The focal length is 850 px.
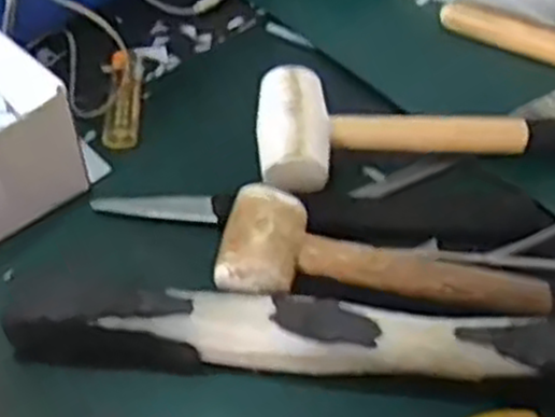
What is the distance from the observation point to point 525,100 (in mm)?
595

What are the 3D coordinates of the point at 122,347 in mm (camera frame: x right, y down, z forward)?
(-80, 72, 452)

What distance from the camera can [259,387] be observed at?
45.3cm

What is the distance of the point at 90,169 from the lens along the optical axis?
0.552 m

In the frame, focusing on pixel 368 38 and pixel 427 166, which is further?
pixel 368 38

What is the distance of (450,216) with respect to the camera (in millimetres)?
523

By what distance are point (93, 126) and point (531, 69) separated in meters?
0.314

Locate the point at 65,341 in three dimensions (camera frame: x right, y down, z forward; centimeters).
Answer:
(-10.8, 6.7, 44.8)

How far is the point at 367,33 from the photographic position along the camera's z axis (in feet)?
2.117

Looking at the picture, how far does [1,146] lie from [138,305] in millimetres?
119

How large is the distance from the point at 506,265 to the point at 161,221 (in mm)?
204

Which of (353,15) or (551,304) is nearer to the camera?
(551,304)

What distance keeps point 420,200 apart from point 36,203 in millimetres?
228

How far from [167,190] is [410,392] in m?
0.198

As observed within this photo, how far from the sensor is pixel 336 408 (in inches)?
17.64

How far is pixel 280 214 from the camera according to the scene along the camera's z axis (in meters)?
0.469

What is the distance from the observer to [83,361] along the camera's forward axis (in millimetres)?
459

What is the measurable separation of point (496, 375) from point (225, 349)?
0.139 meters

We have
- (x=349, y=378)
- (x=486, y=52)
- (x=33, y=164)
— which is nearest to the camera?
(x=349, y=378)

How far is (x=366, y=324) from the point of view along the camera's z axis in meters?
0.440

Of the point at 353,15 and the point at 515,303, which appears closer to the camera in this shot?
the point at 515,303

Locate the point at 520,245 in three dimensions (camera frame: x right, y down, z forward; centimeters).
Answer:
(14.2, 2.2, 49.5)

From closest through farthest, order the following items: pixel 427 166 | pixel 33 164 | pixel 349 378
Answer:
pixel 349 378
pixel 33 164
pixel 427 166
